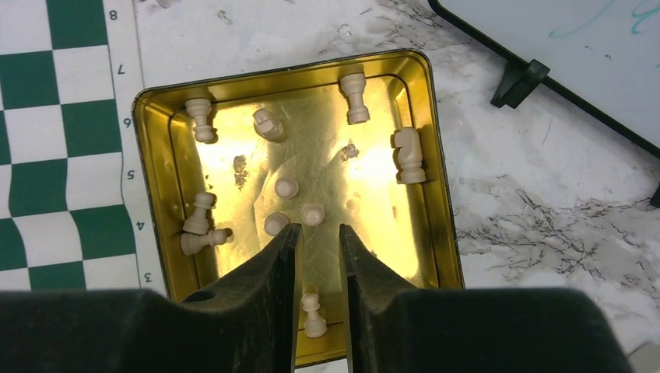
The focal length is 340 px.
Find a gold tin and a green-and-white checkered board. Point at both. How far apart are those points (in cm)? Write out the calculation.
Gold tin: at (397, 214), depth ≈ 24.4 cm
Green-and-white checkered board: at (76, 231), depth ≈ 23.3 cm
Gap in the image plane ≈ 22.5 cm
Depth gap = 24.4 - 23.3 = 1.1 cm
Total distance = sqrt(gap in the image plane^2 + depth gap^2) = sqrt(22.5^2 + 1.1^2) = 22.5 cm
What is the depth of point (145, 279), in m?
0.236
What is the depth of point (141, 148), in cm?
18.3
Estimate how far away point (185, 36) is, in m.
0.234
